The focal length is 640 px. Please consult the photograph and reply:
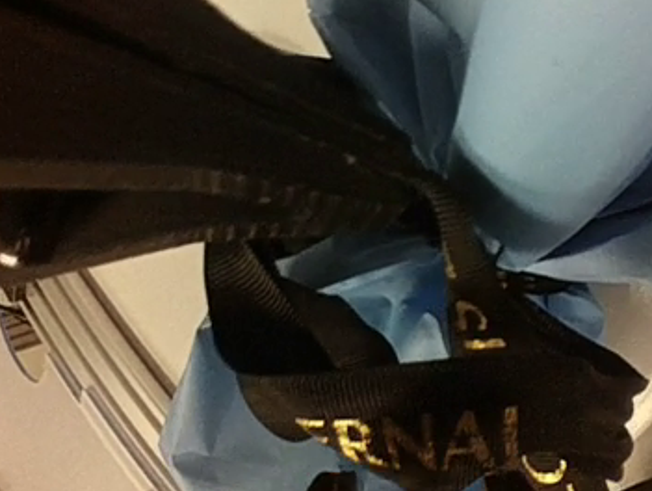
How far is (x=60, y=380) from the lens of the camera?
1.440 feet

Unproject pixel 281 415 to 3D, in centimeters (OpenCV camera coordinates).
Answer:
(-0.8, 2.9, 10.7)

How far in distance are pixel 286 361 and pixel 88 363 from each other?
1.090ft

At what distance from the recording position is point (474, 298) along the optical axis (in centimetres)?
9.6

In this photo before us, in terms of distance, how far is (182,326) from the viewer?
1.091 feet

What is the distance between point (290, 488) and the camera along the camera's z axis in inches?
7.33

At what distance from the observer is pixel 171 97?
7.7cm

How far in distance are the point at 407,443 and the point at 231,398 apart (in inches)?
4.00

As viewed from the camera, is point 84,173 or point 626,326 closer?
point 84,173

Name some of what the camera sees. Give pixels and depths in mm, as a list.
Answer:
- ribbon (448, 447): 90 mm

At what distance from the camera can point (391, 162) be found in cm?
9.6

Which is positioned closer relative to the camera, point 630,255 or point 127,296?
point 630,255

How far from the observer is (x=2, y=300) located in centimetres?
47.8

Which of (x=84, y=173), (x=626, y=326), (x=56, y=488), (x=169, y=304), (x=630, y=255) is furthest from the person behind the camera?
(x=56, y=488)

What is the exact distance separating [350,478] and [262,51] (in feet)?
0.214

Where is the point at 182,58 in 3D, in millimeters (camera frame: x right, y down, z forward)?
(-19, -23, 79)

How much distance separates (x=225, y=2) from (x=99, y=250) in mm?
189

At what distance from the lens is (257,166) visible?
0.275 ft
